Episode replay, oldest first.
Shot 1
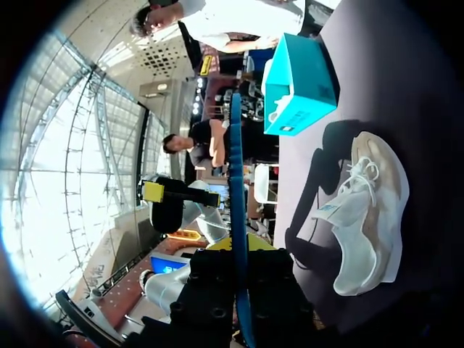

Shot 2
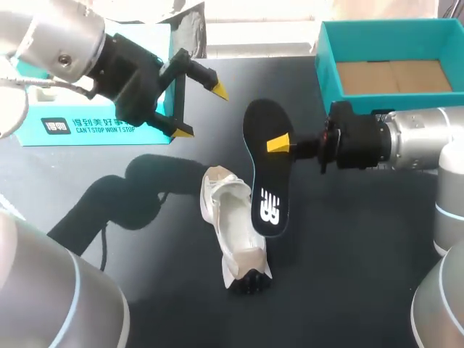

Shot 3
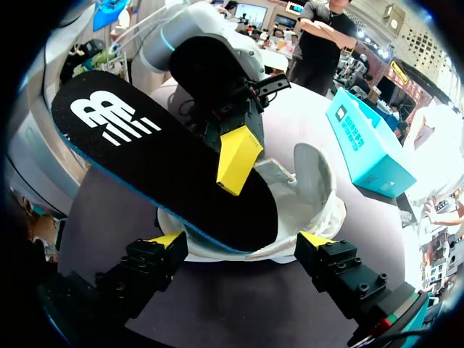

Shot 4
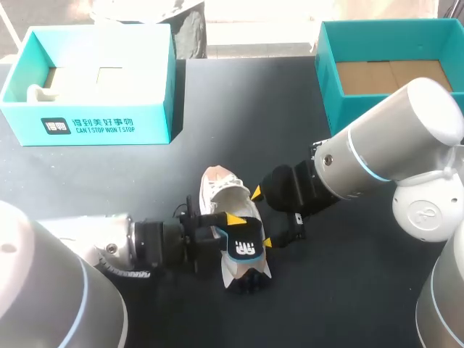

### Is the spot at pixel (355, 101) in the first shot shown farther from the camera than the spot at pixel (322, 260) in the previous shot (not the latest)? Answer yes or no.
Yes.

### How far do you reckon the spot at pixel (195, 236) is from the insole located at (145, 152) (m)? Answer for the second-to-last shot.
0.09 meters.

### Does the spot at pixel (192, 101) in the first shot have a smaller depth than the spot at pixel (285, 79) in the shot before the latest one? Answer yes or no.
No.

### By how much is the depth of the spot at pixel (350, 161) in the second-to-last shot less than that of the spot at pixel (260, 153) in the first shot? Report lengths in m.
1.03 meters.

